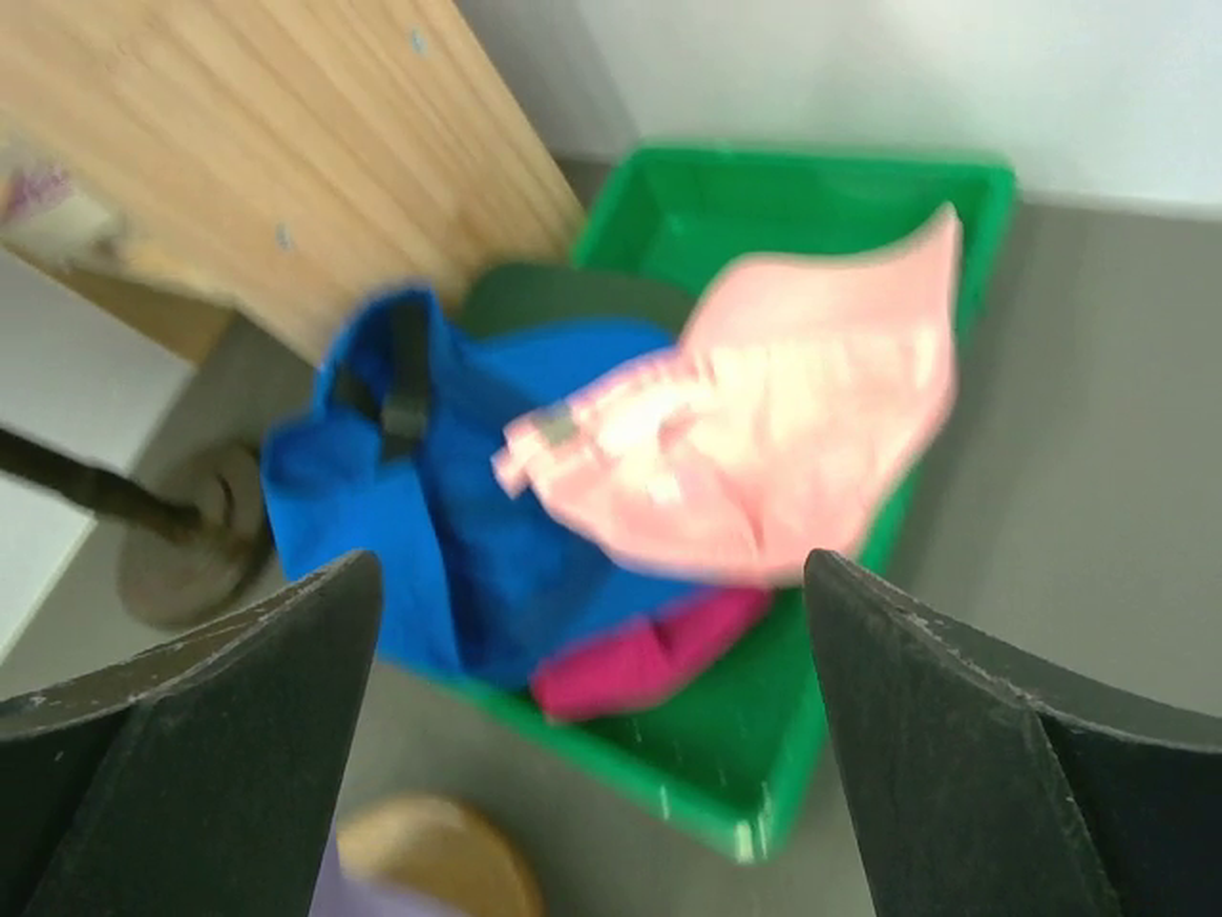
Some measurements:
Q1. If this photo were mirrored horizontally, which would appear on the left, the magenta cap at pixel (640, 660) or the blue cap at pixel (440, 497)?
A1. the magenta cap

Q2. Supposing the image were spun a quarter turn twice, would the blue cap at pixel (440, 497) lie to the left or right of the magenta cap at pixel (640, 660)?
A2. right

